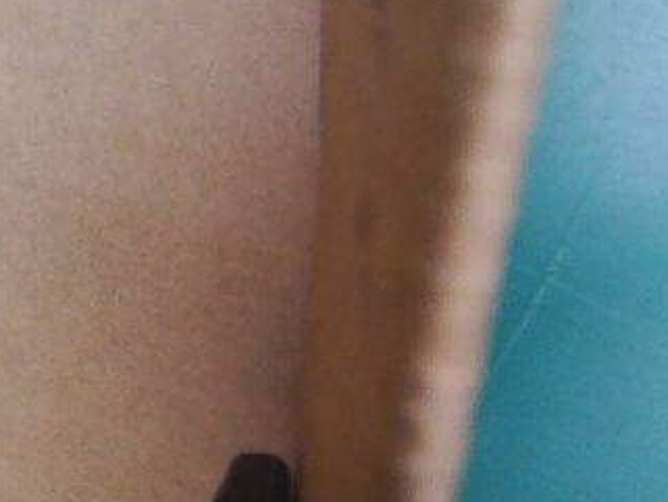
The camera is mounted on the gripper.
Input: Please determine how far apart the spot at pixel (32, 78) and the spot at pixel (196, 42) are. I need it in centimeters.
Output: roughly 2.4cm
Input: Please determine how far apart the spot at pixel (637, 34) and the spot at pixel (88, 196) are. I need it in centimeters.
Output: roughly 8.0cm
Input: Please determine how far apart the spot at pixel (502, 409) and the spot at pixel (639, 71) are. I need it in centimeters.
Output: roughly 5.3cm
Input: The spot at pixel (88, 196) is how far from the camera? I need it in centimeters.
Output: roughly 14.8cm
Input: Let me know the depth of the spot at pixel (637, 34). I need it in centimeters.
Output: roughly 14.0cm
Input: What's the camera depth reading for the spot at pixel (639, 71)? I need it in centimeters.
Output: roughly 14.1cm
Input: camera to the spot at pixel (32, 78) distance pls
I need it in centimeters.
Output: roughly 14.5cm
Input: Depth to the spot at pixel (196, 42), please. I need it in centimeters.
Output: roughly 14.1cm
